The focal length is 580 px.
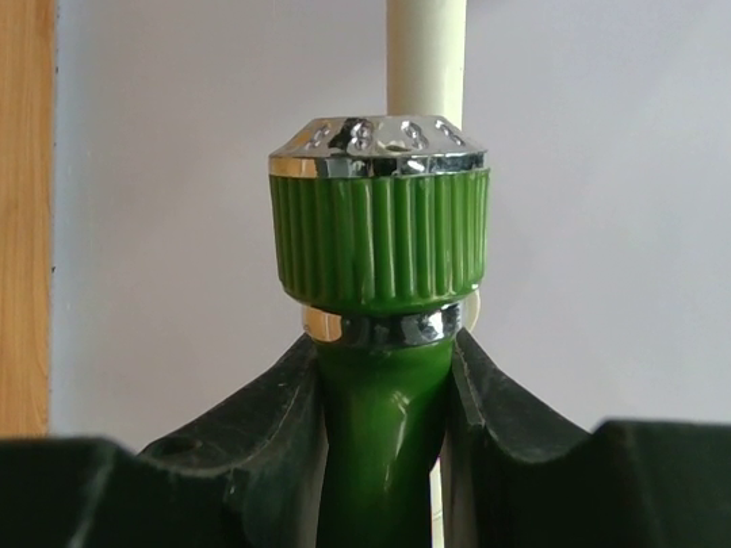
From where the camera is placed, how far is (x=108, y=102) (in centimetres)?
66.1

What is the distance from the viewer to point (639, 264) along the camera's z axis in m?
0.643

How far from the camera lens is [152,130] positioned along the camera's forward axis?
660 mm

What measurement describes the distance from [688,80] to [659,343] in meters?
0.301

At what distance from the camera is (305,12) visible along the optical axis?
2.153 ft

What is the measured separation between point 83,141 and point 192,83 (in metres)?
0.140

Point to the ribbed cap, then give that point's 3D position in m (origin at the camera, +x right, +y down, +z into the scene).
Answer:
(382,237), at (0.003, -0.006, 0.101)

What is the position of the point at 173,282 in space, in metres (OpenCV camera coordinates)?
(-0.214, 0.009, 0.657)

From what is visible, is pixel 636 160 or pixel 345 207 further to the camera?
pixel 636 160

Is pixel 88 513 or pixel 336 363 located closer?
pixel 88 513

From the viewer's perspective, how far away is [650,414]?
2.105 ft

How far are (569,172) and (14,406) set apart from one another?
0.627m

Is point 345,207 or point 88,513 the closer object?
point 88,513

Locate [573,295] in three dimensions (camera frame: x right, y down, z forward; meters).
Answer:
(0.234, 0.024, 0.646)

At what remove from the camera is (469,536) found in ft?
0.243

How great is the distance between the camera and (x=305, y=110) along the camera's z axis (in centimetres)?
65.5

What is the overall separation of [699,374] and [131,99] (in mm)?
712

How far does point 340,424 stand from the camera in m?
0.115
